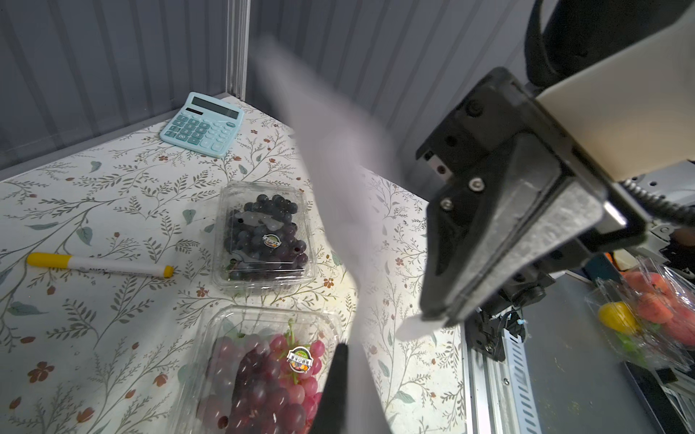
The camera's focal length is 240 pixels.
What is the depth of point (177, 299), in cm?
31.2
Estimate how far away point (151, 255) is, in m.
0.335
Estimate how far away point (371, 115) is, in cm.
66.7
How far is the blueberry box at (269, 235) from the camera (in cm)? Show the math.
Actual size ≈ 12.9 cm
Opposite edges: (215, 235), (310, 235)
Size in the image = 310 - 215 = 95 px
Depth = focal length × actual size / size in the image = 240 × 12.9 / 95 = 32.6 cm
